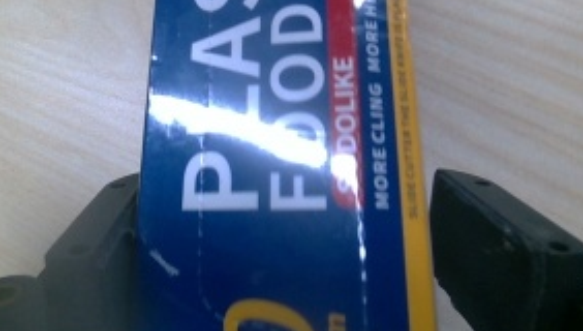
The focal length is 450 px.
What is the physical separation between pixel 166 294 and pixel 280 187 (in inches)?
0.91

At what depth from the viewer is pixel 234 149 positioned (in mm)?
69

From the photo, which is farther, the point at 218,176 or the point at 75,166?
the point at 75,166

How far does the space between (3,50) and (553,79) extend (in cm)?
17.6

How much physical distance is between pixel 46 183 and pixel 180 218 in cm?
8.8

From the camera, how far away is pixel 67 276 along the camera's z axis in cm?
5.9

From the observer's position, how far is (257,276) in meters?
0.063

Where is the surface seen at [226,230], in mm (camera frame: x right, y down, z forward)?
(-10, 10, 66)

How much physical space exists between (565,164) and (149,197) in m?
0.118

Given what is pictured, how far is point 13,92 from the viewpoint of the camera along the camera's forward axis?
141 mm

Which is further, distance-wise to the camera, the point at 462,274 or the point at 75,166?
the point at 75,166

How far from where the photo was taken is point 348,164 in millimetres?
67

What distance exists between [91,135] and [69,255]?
0.279 feet

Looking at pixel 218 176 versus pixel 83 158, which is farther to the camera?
pixel 83 158

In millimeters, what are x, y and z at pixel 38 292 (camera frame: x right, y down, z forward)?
(-34, 17, 57)

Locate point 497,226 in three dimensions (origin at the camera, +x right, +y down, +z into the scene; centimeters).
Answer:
(3.2, 1.0, 7.2)

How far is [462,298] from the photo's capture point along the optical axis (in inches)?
3.24

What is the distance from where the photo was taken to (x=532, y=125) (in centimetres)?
13.6

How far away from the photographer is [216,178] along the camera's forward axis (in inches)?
2.69

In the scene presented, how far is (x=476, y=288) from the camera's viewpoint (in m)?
0.078

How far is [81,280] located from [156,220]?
0.014 metres
